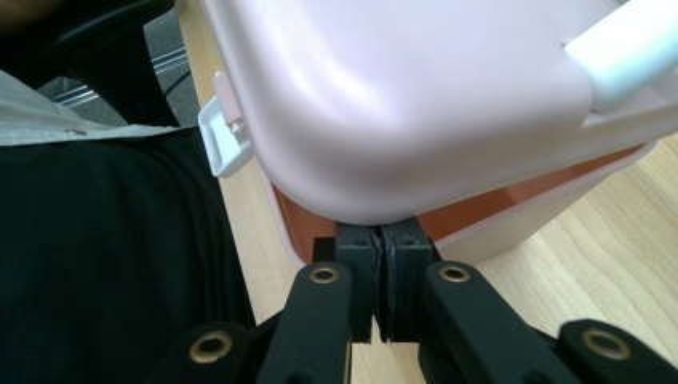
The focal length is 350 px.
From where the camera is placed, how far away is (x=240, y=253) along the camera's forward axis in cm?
27.4

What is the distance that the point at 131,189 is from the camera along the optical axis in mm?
279

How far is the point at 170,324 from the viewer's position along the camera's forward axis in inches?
9.90

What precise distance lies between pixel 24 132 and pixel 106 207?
3.25 inches

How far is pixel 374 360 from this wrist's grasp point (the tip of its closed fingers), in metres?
0.16

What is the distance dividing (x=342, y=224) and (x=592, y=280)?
22.4 centimetres

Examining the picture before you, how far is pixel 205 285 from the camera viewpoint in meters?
0.28

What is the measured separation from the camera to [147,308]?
0.806 feet

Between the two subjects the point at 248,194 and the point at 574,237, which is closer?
the point at 574,237

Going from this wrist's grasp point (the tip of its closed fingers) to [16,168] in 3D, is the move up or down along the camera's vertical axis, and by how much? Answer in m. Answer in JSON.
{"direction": "up", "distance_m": 0.025}

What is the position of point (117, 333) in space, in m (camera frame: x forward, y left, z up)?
(0.228, 0.146, -0.093)

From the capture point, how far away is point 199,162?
13.48 inches

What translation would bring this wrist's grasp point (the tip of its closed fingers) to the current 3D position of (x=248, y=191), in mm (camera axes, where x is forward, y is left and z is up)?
(181, 84, 10)

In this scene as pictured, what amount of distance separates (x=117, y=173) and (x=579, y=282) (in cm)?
35.3

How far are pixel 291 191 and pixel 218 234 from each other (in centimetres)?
22.9

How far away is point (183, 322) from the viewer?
0.842 ft

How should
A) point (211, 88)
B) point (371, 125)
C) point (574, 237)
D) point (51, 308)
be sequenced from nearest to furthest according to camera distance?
point (371, 125), point (51, 308), point (574, 237), point (211, 88)

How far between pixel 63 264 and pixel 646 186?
0.40 metres

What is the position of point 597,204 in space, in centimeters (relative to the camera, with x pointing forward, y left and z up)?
(24.9, -18.8, -0.8)

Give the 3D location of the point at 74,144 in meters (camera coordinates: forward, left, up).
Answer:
(0.278, 0.212, 0.039)

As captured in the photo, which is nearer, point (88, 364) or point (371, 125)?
point (371, 125)

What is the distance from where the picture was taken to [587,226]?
244 mm

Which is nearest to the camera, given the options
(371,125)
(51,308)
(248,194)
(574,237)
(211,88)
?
(371,125)

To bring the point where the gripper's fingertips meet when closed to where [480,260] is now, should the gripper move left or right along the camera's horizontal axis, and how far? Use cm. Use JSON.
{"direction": "right", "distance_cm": 8.8}

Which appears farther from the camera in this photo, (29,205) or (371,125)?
(29,205)

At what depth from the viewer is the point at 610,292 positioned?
225 mm
